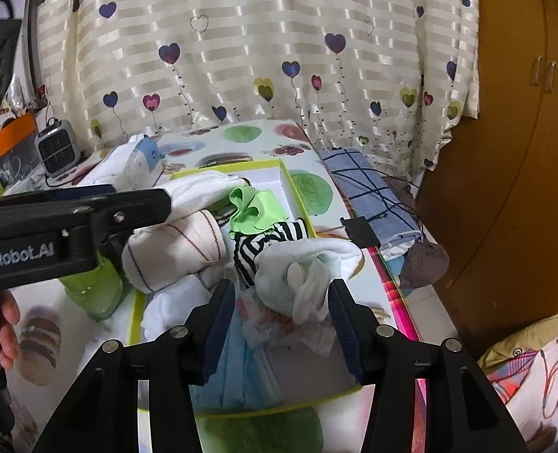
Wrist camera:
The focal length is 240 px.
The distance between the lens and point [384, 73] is 568 millimetres.
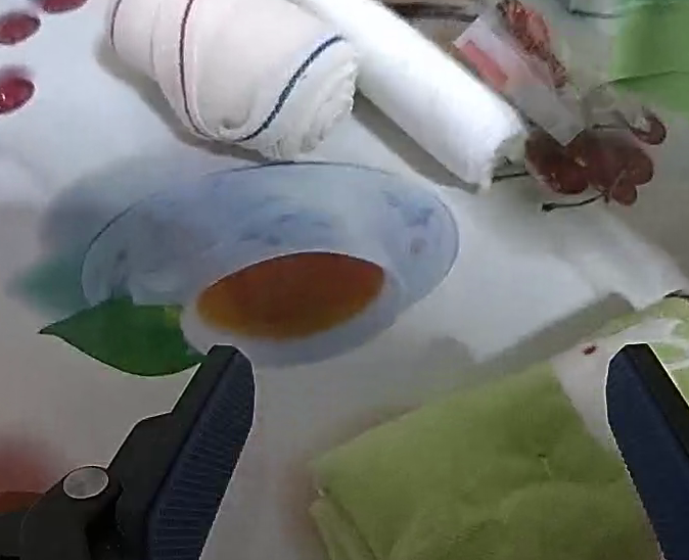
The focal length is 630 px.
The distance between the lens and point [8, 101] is 198 millimetres.
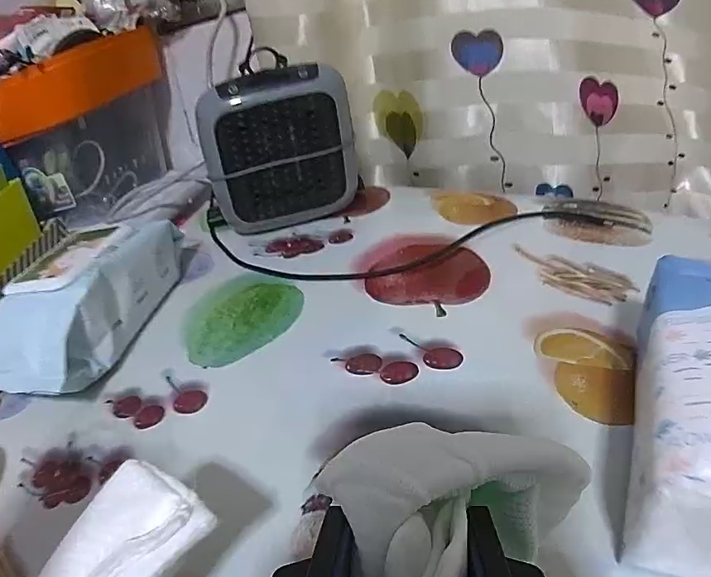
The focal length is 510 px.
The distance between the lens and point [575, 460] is 111 millimetres.
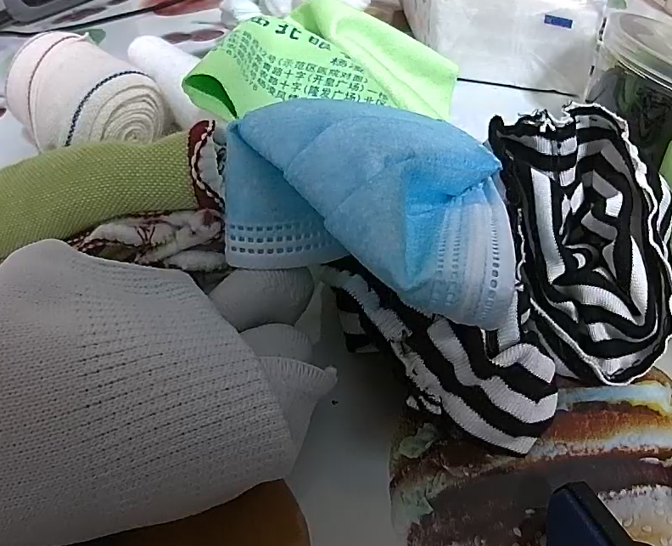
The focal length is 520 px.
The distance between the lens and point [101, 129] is 163 millimetres.
